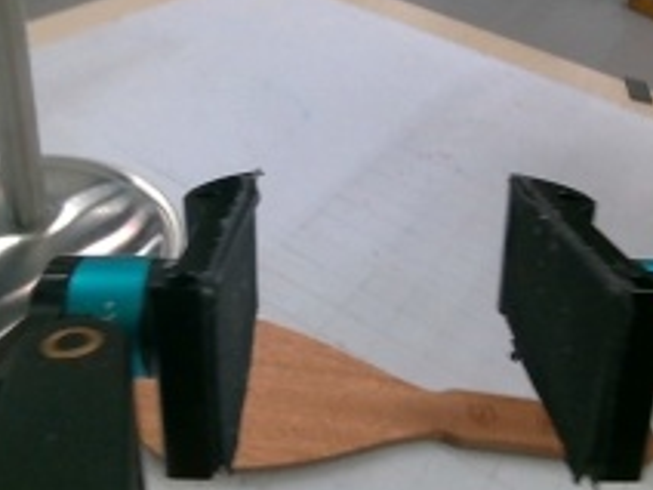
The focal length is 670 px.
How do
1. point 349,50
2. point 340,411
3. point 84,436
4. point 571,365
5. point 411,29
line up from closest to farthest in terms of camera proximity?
point 84,436
point 571,365
point 340,411
point 349,50
point 411,29

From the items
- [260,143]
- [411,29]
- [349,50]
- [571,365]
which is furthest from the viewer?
[411,29]

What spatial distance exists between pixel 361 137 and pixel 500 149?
10.1 cm

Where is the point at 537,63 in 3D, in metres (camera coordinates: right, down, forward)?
(0.204, -0.176, 0.637)

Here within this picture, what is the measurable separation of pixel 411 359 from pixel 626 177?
25.4 centimetres

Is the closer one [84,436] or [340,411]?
[84,436]

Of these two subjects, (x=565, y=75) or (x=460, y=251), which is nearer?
(x=460, y=251)

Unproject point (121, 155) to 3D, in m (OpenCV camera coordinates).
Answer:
(-0.123, -0.054, 0.398)

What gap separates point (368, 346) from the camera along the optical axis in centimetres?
31.7

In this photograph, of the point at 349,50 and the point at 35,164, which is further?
the point at 349,50

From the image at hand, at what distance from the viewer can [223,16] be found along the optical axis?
0.574 meters

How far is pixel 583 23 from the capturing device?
2.614 metres

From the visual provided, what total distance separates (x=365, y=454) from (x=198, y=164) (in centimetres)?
20.6

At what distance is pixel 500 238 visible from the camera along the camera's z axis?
39.5 centimetres

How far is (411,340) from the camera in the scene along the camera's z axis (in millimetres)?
324

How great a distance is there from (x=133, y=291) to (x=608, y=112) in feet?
1.797

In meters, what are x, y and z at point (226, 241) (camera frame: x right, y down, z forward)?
(-0.013, 0.000, 0.085)

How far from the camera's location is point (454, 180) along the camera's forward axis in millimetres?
435

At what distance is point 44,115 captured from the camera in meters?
0.418

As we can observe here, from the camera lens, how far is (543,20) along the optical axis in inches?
101.16

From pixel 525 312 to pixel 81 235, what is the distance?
0.277m

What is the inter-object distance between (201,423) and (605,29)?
9.454 feet

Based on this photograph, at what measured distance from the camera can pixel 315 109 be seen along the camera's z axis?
1.563 feet
